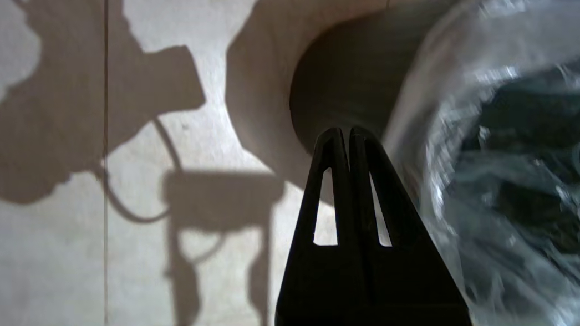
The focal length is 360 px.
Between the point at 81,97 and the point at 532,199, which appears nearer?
the point at 532,199

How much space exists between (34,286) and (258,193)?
0.258 meters

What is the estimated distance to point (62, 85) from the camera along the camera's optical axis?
0.364 meters

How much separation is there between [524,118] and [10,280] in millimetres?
534

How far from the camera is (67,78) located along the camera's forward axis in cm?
36.4

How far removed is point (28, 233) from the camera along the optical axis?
0.389 metres

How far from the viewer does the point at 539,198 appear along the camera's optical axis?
0.953 ft

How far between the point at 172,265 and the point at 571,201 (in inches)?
16.41

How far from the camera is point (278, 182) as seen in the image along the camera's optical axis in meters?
0.465

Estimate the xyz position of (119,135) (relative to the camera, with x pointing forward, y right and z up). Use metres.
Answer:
(0.392, -0.181, 0.030)

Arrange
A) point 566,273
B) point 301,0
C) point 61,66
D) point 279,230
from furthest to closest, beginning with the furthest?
point 279,230 → point 301,0 → point 61,66 → point 566,273

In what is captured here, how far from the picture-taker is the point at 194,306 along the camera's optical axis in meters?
0.471

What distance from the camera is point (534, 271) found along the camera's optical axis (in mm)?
265

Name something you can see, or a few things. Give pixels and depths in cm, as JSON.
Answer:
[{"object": "new bag", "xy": [513, 183], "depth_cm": 30.5}]

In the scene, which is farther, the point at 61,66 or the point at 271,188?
the point at 271,188

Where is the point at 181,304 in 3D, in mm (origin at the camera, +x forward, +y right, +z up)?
(464, -137, -177)

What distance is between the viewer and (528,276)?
26.4 centimetres

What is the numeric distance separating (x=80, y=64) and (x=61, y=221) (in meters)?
0.166
